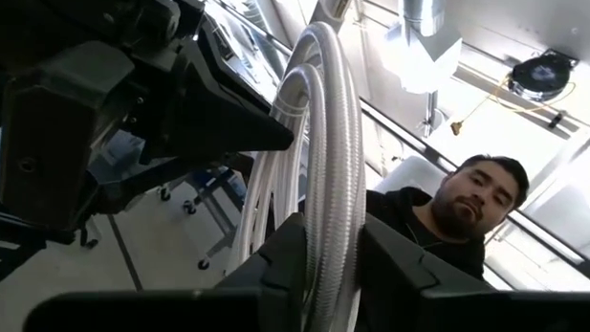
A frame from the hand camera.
1. In this picture, how far from the camera is pixel (x=257, y=12)? No need to be exact.
15 ft.
2. I'm trying to figure out how much farther back pixel (x=143, y=219) is than pixel (x=475, y=238). Any idea? No need to be exact.
8 ft.
3. Report the depth value at pixel (x=413, y=59). No need to be exact.
8 ft.
4. Report the point-to-point distance between pixel (x=257, y=12) and pixel (x=475, y=238). No need to be exact.
15 ft.
